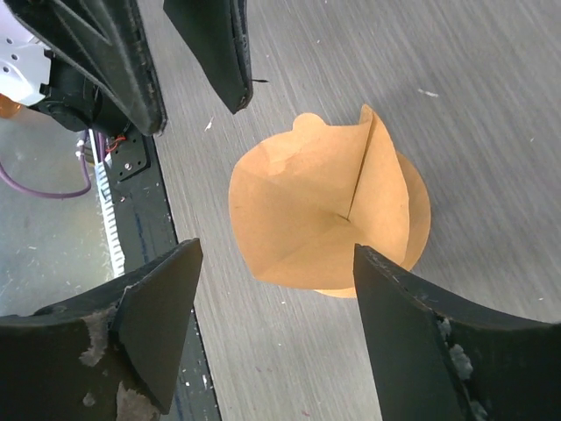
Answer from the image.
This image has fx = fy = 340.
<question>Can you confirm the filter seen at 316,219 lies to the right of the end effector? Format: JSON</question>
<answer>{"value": true}</answer>
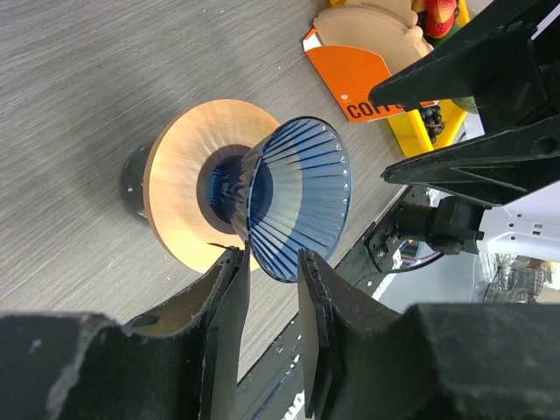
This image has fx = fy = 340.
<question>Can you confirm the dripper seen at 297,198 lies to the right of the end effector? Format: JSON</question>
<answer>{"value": true}</answer>
